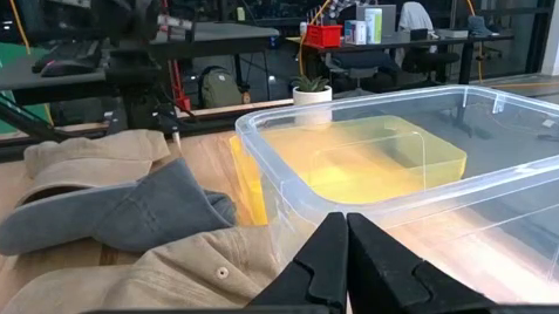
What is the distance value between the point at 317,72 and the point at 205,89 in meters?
1.144

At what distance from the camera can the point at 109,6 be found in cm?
48.0

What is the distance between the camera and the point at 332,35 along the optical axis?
2.479 metres

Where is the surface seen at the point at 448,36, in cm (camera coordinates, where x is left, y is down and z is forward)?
(-123.0, -87.6, 266.5)

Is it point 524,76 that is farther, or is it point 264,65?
point 524,76

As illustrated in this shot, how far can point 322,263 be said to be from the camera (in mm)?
72

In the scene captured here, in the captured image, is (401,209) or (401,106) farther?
(401,106)

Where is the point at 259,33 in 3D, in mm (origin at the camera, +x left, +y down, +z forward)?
(63, -412, 1279)

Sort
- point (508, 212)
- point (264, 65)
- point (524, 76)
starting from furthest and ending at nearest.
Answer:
point (524, 76) → point (264, 65) → point (508, 212)

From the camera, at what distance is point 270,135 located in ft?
1.045

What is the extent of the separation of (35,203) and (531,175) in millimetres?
401

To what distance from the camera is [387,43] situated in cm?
250.6

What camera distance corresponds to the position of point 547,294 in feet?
0.964

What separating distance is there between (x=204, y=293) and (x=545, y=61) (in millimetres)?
5939

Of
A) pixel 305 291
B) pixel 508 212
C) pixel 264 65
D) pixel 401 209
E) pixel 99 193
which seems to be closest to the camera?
pixel 305 291

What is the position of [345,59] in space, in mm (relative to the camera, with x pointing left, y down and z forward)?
(-619, -914, 3514)

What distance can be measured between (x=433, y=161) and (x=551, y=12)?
5.708 m

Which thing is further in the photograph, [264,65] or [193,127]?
[264,65]

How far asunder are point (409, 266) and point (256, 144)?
0.626ft

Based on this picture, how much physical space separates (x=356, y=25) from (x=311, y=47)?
365mm

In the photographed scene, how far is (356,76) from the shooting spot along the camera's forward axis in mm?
3801

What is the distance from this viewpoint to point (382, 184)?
0.372 metres

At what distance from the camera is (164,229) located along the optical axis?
0.354 meters
